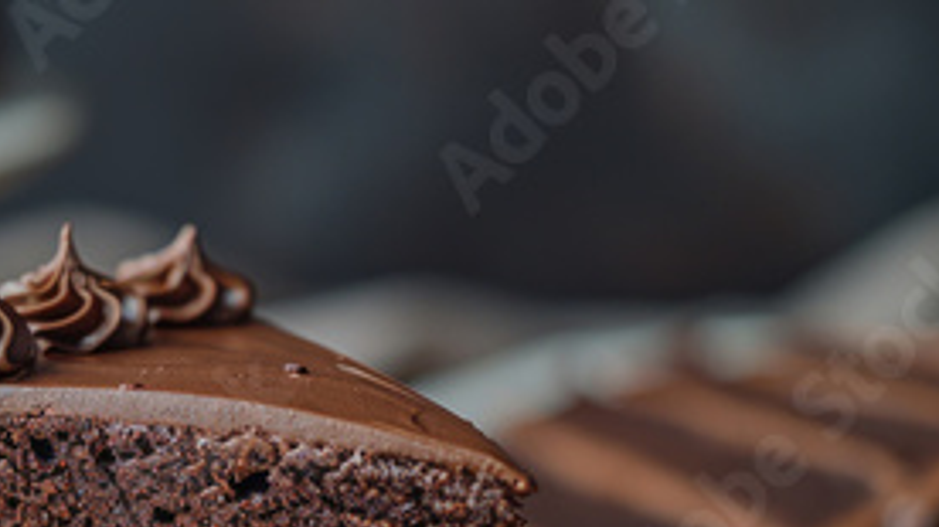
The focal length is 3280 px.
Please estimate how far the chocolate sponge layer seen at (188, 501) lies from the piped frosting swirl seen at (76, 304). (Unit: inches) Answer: ~1.4 inches
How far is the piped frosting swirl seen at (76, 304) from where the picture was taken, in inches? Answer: ~19.6 inches
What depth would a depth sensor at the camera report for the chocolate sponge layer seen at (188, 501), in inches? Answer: ~19.1 inches
